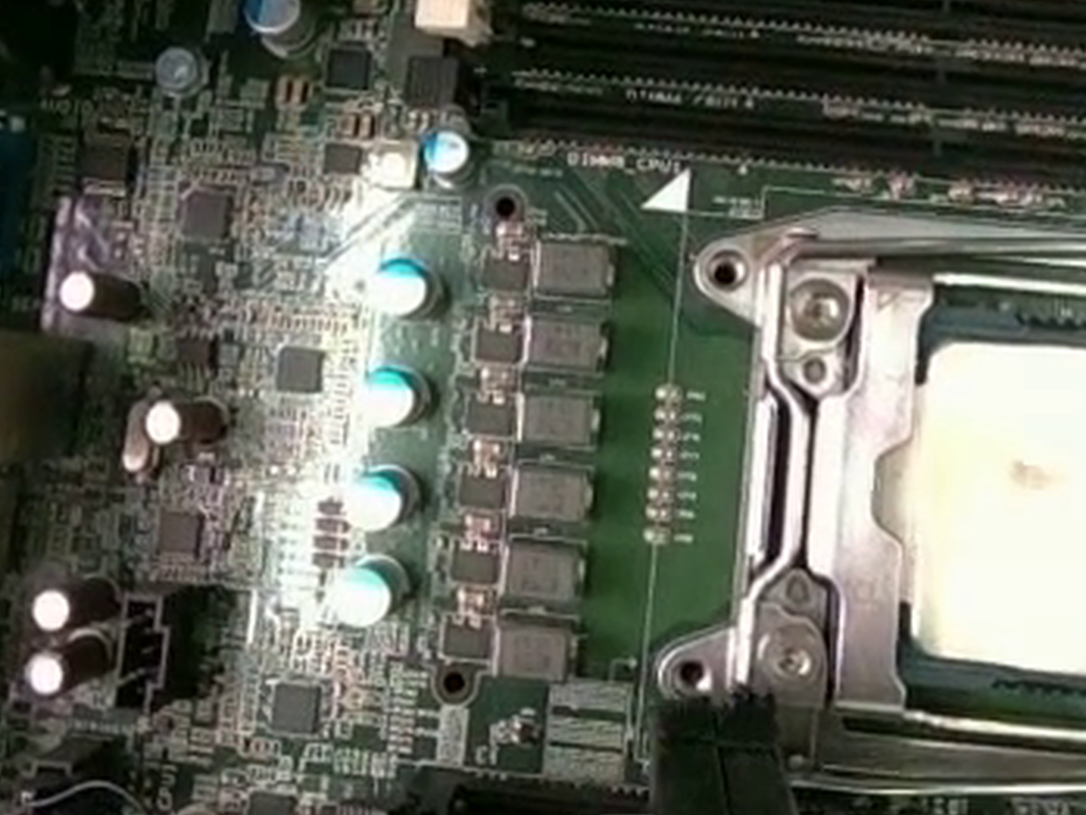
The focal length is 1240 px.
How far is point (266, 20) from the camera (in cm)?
17.3
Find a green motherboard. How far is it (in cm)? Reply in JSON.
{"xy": [254, 198], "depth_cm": 17.9}
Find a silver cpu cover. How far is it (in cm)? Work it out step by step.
Pixel: (1056, 479)
Edge pixels: (1039, 791), (1066, 232)
Size in pixels = √((1066 - 1039)² + (791 - 232)²) = 560 px
Physical size ≈ 7.5 cm
Distance from the camera = focal length × physical size / size in pixels = 1240 × 7.5 / 560 = 16.6 cm
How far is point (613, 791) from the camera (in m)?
0.166
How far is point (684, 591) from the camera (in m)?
0.170
